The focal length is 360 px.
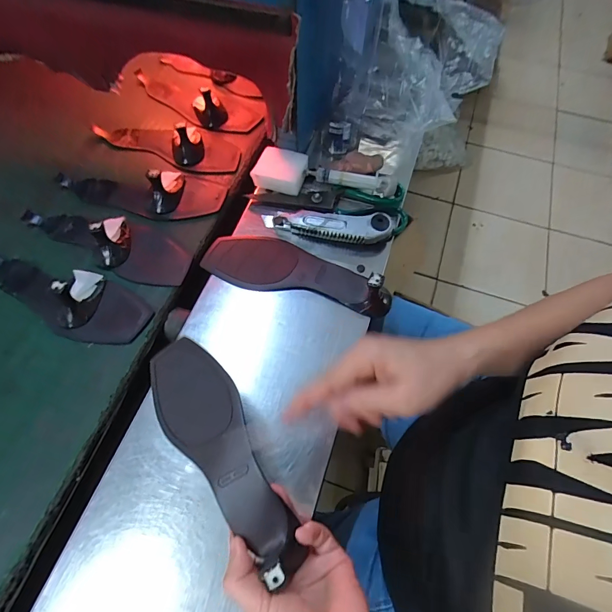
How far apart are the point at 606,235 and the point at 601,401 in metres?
1.834

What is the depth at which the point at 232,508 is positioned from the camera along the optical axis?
0.278 m

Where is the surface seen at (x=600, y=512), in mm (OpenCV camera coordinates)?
(141, 99, 172)

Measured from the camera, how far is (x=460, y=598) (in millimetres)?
219

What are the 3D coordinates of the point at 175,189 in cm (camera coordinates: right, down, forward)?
(-18.5, -16.6, 50.9)

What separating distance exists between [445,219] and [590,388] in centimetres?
152.4

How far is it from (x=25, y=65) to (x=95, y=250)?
32.5 cm

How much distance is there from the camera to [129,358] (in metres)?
0.409

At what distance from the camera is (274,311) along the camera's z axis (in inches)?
16.49

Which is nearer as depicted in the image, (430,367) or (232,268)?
(430,367)

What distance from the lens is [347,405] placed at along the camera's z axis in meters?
0.284

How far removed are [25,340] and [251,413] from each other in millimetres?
280

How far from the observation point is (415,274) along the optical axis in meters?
1.374

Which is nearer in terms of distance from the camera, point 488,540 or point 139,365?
point 488,540

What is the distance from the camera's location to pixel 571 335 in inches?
9.06

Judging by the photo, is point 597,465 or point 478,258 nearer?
point 597,465

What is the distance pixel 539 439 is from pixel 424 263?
1398 millimetres

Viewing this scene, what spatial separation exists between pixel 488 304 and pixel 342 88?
1.118 metres

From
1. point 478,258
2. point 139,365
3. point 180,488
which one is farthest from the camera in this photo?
point 478,258

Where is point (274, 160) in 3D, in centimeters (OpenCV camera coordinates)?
(-4.2, -19.4, 47.9)

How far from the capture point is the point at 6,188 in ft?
1.706

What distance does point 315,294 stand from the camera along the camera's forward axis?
426 millimetres

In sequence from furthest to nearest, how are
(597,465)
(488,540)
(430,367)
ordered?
(430,367) > (488,540) > (597,465)
